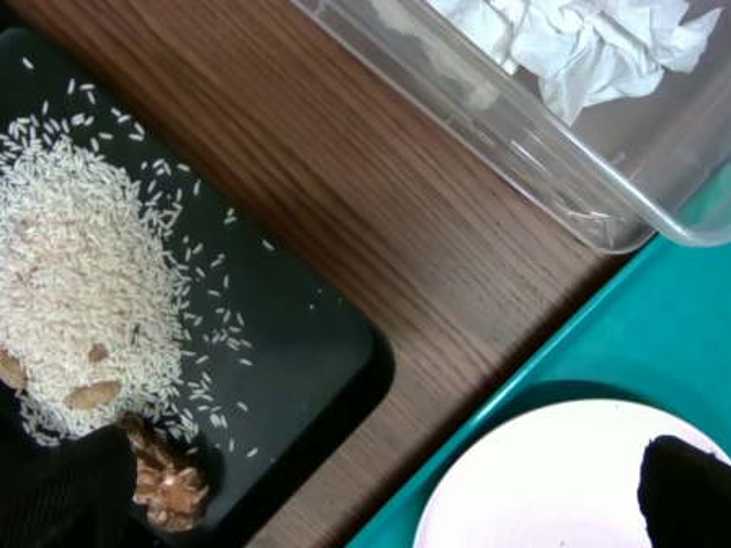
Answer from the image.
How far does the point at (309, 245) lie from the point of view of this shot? Approximately 28.0 centimetres.
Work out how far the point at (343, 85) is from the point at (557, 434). That's roughly 21.4 centimetres.
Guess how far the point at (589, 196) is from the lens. I'd estimate 26.8 centimetres.
